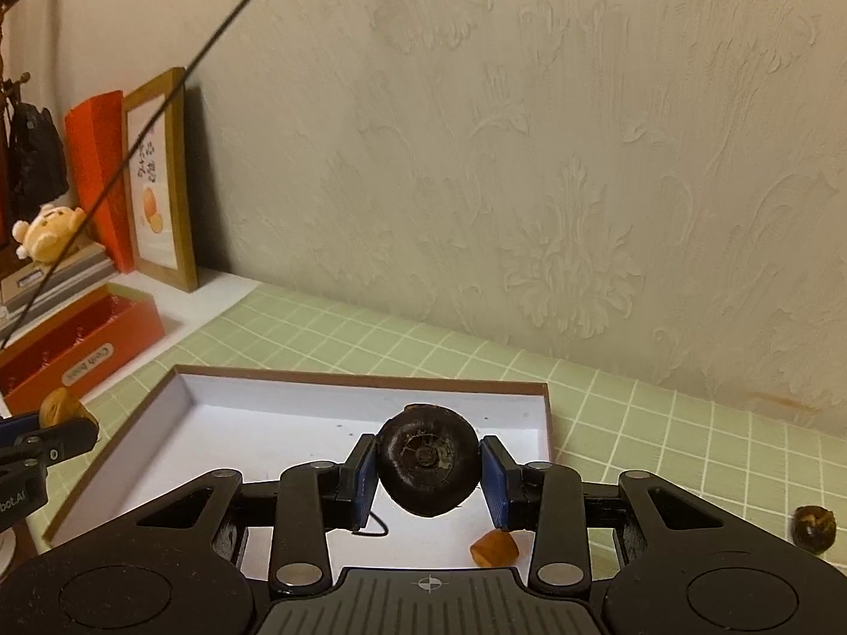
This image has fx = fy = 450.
<question>With respect to the box near (77, 347), where is the dark round fruit near (428, 449) in depth from the camera: farther or closer?</question>
<answer>closer</answer>
<question>Which way must the box near (77, 347) move to be centred horizontally in the photo, right or left?</question>
<answer>right</answer>
<question>The box near (77, 347) doesn't move. Which direction in the frame, up or down, does the brown fruit near (495, 549) have to travel to reach it?</question>
<answer>up</answer>
<question>Pick the brown fruit near (495, 549) as your reference: is the box near (77, 347) to the left or to the right in the frame?</question>
<answer>left</answer>
<question>The box near (77, 347) doesn't move. Which way, right or left, does the dark round fruit near (428, 449) need to travel in the image to reach it?</question>
<answer>left</answer>
